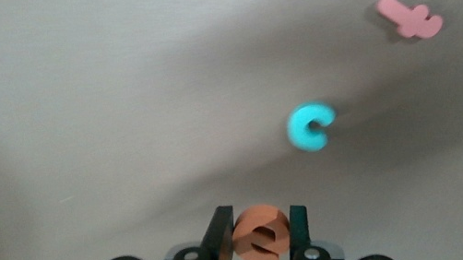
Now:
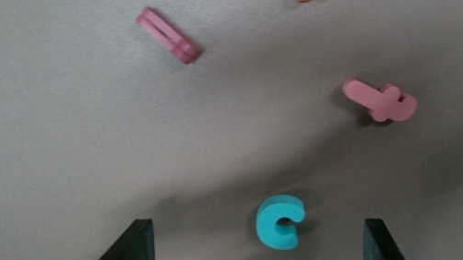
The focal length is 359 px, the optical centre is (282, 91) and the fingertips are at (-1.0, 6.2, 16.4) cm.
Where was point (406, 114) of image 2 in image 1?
[431, 32]
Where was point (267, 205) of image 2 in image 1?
[300, 109]
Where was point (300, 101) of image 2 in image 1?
[337, 15]
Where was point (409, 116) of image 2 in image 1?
[434, 34]
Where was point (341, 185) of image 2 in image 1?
[368, 95]
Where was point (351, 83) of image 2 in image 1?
[386, 1]
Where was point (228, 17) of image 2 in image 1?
out of view
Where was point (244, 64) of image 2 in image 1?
out of view
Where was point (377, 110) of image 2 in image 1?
[406, 26]
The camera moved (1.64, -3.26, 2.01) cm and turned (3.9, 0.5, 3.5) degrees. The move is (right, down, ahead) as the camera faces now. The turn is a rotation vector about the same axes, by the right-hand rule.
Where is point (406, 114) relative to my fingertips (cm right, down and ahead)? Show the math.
Match in image 1: (431, 32)
Lens distortion: small
Without the rotation = (431, 32) rotated by (-3.9, -0.5, -3.5) degrees = (423, 48)
Shift in y = 48 - 114 = -66 px
Pixels from centre = 48 - 91 = -43 px
Depth = (focal length * move down - pixels from centre * move ahead) / shift = (359 * (-3.26) - (-43) * 2.01) / (-66) = (-1170.34 - (-86.43)) / (-66) = -1083.91 / (-66) = 16.4 cm
Right of the camera = (x - centre x) * depth / focal length = (406 - 282) * 16.4 / 359 = 5.7 cm
Down from the camera = (y - centre y) * depth / focal length = (114 - 91) * 16.4 / 359 = 1.1 cm
Offset = (right, down, depth) - fingertips = (5.7, 1.1, 16.4) - (-1.0, 6.2, 16.4) = (6.7, -5.1, 0.0) cm
Between the fingers? no
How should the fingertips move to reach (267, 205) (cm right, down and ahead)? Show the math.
Match in image 1: (300, 109)
Lens distortion: small
Without the rotation = (300, 109) rotated by (-3.9, -0.5, -3.5) degrees = (299, 133)
Shift in y = 133 - 205 = -72 px
Pixels from centre = 133 - 91 = 42 px
Depth = (focal length * move down - pixels from centre * move ahead) / shift = (359 * (-3.26) - 42 * 2.01) / (-72) = (-1170.34 - 84.42) / (-72) = -1254.76 / (-72) = 17.4 cm
Right of the camera = (x - centre x) * depth / focal length = (267 - 282) * 17.4 / 359 = -0.7 cm
Down from the camera = (y - centre y) * depth / focal length = (205 - 91) * 17.4 / 359 = 5.5 cm
Offset = (right, down, depth) - fingertips = (-0.7, 5.5, 17.4) - (-1.0, 6.2, 16.4) = (0.3, -0.7, 1.0) cm
Between the fingers? maybe
